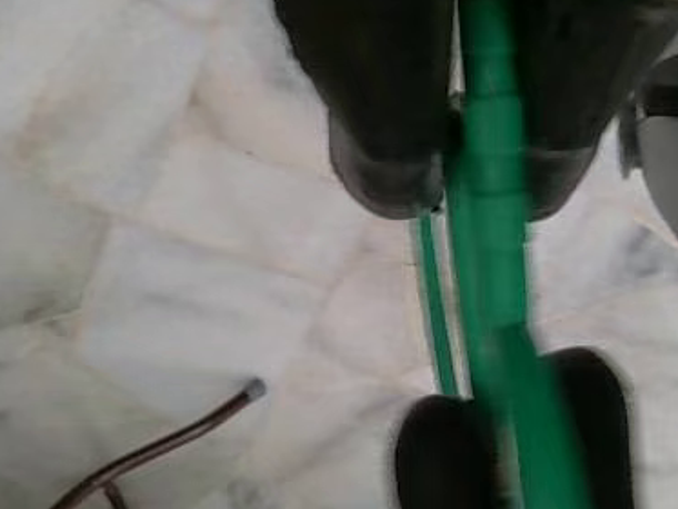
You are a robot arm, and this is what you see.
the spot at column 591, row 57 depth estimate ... 2.6 inches
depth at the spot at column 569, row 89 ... 2.7 inches
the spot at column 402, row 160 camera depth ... 3.0 inches
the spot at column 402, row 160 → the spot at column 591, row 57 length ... 0.9 inches
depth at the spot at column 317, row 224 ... 34.4 inches
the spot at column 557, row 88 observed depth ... 2.7 inches
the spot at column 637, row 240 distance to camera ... 33.5 inches
